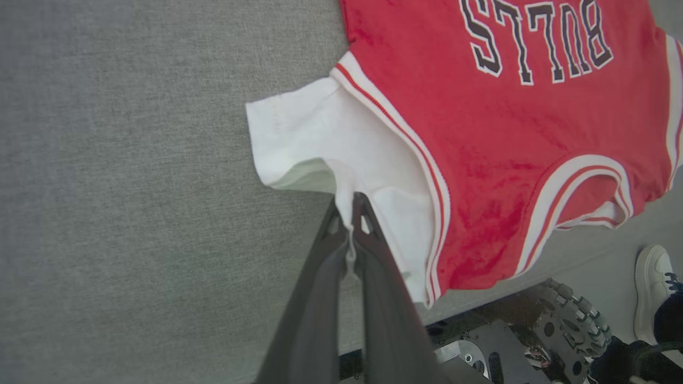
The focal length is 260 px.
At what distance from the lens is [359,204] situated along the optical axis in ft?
0.311

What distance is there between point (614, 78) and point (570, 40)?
0.062 meters

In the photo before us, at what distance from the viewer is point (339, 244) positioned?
7.8 cm

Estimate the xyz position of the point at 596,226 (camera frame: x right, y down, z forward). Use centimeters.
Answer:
(22.5, 3.8, 21.9)

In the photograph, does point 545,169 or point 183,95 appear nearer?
point 183,95

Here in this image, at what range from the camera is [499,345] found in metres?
0.414

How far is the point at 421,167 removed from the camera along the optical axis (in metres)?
0.155

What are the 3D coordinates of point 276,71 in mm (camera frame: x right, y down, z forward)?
(-34, -61, 140)

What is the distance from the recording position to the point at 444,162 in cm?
16.2

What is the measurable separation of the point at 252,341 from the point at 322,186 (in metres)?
0.096

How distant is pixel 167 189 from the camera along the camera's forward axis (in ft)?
0.417

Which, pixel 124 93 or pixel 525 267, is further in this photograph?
pixel 525 267

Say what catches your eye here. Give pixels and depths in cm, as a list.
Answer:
- treaded wheel (576, 326): 40.7 cm

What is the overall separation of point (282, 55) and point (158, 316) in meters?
0.152

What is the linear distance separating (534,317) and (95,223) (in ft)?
1.830

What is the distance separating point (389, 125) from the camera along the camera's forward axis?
14.7 centimetres

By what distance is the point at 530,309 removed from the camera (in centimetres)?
42.3
